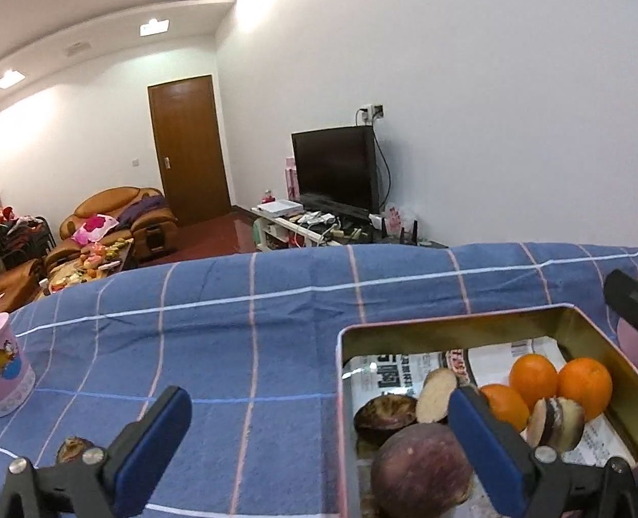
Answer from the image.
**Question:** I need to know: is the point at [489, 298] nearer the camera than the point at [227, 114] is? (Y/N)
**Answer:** Y.

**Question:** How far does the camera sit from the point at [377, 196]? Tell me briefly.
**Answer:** About 58.4in from the camera.

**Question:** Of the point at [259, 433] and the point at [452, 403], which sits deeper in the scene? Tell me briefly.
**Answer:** The point at [259, 433] is the farther one.

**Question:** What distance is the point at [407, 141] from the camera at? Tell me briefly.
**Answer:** I'd say 53.7in.

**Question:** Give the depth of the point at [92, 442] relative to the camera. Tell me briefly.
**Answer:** About 6.2in from the camera.

